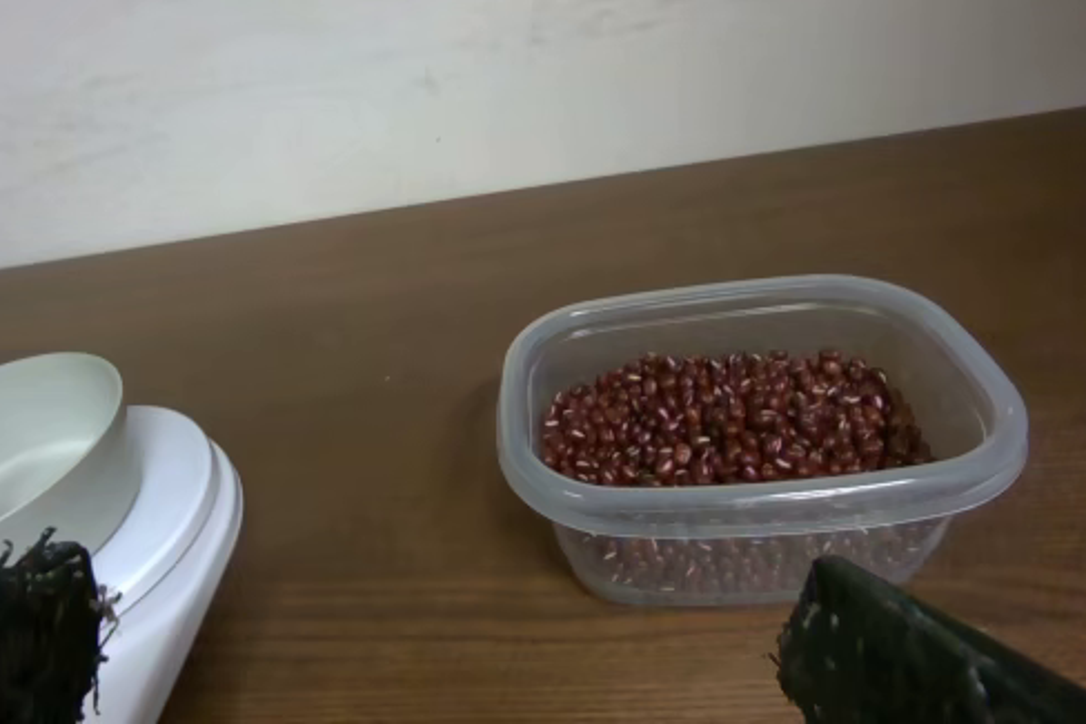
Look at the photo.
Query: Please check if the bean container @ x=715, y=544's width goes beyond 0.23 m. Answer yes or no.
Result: No.
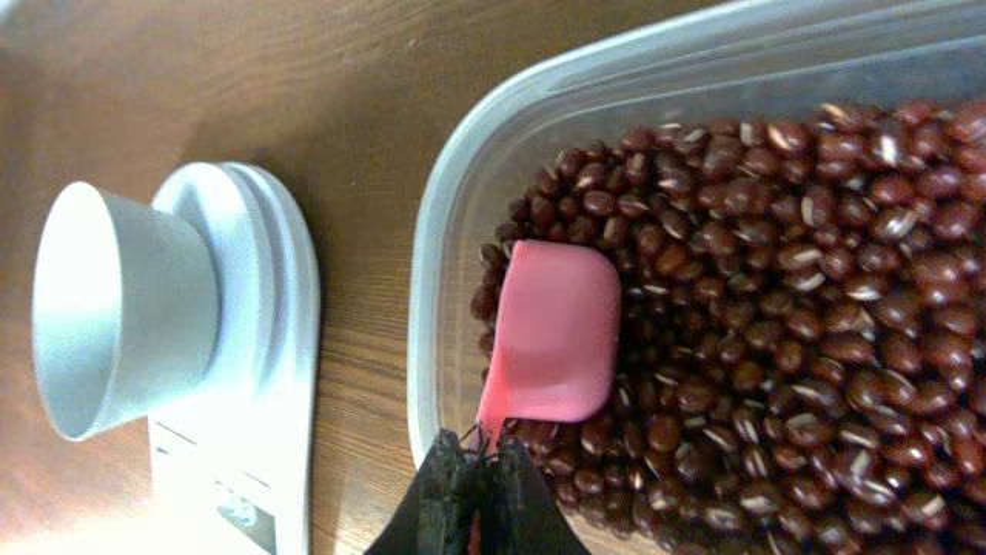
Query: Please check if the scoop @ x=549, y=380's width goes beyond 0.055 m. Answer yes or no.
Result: No.
